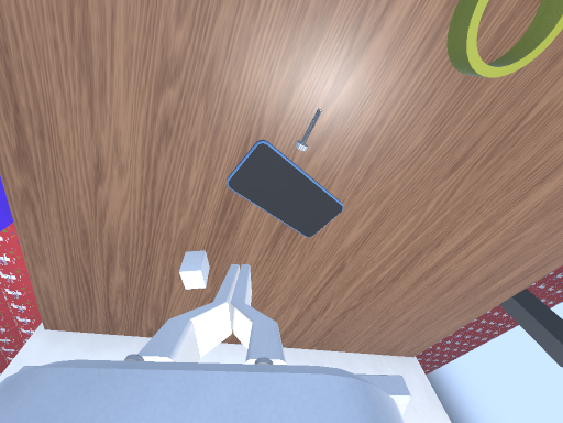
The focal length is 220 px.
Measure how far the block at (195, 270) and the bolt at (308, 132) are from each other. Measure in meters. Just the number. 0.23
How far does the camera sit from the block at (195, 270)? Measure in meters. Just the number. 0.30
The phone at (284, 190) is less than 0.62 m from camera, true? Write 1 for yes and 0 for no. 1
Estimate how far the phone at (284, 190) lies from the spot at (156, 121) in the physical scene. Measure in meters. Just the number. 0.16
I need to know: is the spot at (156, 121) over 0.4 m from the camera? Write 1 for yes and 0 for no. 0
